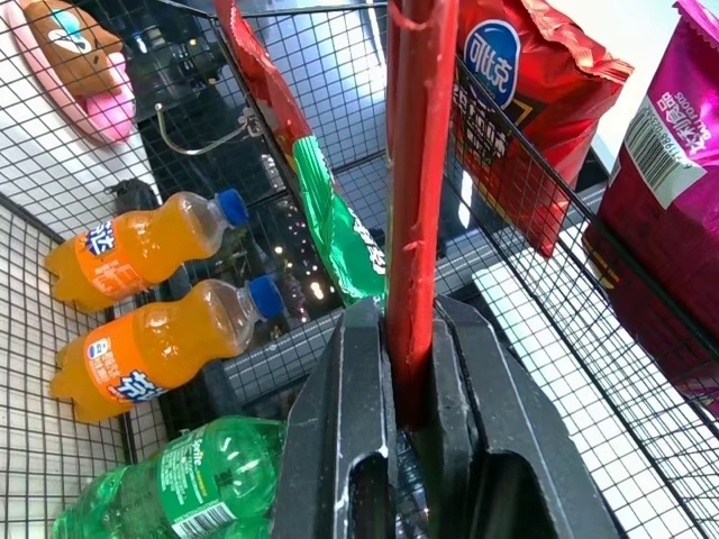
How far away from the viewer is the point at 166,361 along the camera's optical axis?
0.296 metres

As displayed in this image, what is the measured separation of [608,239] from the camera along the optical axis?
8.92 inches

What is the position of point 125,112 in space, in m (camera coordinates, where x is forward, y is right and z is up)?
(0.570, -0.298, 0.201)

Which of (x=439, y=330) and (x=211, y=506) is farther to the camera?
(x=211, y=506)

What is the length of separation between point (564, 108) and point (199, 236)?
0.270 m

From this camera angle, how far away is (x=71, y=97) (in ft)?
1.603

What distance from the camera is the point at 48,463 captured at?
10.45 inches

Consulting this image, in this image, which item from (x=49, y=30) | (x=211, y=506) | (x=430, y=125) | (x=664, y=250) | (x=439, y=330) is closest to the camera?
(x=430, y=125)

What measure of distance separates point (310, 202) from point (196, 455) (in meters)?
0.169

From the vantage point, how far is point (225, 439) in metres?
0.250

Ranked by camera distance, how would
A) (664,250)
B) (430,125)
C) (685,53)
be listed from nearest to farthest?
(430,125) → (685,53) → (664,250)

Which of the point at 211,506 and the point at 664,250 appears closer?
the point at 664,250

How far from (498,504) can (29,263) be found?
0.376 meters

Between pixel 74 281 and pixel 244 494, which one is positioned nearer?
pixel 244 494

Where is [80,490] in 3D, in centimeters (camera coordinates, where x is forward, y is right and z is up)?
(27.9, -17.6, -14.3)

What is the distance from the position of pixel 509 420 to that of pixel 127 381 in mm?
293

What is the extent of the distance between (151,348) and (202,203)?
128 mm

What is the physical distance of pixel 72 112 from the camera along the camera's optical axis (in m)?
0.493

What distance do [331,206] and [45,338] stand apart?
0.892 ft

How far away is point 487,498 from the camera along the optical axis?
0.200ft

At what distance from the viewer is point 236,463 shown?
244 millimetres

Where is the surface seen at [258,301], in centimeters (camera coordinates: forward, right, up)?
(32.0, -6.9, -2.5)

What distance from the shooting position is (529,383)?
6.7 cm
